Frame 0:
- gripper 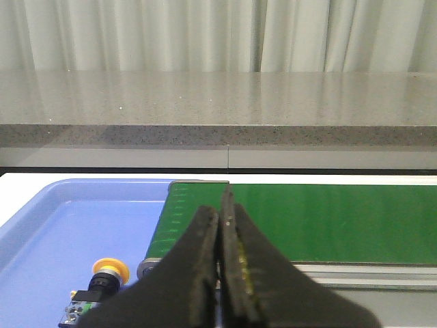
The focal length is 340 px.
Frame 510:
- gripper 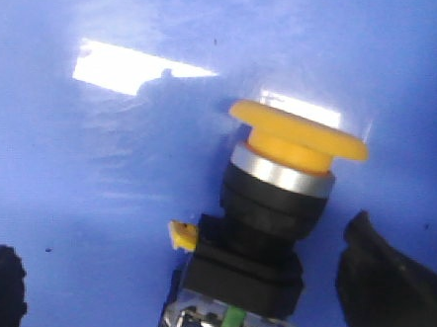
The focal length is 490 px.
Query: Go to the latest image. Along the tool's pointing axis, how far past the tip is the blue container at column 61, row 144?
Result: 0.055 meters
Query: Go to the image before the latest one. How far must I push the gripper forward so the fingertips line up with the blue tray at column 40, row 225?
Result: 0.294 meters
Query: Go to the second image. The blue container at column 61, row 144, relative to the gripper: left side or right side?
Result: Left
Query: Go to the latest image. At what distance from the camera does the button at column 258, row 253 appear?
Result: 0.135 meters
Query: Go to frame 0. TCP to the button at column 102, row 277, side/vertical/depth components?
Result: 0.111 meters to the left / 0.161 meters down / 0.172 meters forward
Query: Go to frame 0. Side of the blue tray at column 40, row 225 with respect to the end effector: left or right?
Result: Left
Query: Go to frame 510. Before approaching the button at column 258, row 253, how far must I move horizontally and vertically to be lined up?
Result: 0.022 meters to the right / 0.001 meters up
